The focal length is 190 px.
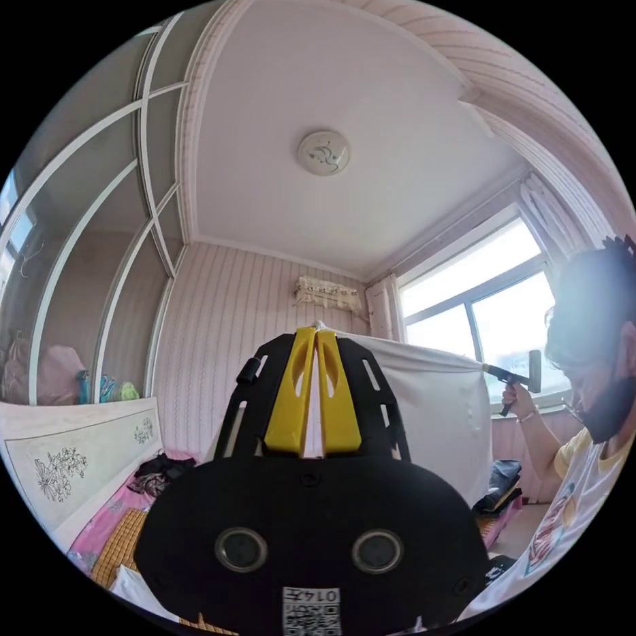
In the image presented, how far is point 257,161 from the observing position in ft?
4.955

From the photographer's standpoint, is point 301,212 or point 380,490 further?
point 301,212

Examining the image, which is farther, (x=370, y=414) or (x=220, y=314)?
(x=220, y=314)

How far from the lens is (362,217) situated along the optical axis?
2.214m

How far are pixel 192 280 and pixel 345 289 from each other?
230.6cm

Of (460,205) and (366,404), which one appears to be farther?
(460,205)

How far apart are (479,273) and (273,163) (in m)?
2.889

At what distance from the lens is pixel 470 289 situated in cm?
218.0

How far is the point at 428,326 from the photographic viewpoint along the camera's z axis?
107.67 inches

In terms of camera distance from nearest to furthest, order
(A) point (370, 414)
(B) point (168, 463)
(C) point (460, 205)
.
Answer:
1. (A) point (370, 414)
2. (B) point (168, 463)
3. (C) point (460, 205)

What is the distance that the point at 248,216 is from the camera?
2.167m

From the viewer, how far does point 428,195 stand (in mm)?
1794

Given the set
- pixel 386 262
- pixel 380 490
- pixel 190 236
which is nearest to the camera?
pixel 380 490

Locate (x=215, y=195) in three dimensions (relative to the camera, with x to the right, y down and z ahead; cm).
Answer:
(-120.2, -146.3, 181.3)

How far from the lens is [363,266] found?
10.268 feet

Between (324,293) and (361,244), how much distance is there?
91.8cm

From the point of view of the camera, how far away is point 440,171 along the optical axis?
4.810ft

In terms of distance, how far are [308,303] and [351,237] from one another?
1.148 meters

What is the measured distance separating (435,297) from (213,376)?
336.1cm

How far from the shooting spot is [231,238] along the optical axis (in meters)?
2.499

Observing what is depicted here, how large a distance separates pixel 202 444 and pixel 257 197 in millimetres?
2955

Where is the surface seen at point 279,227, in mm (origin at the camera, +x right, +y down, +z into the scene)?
(-510, -1205, 2380)

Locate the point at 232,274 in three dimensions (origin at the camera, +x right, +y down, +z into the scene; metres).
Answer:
(-1.211, -0.630, 2.536)
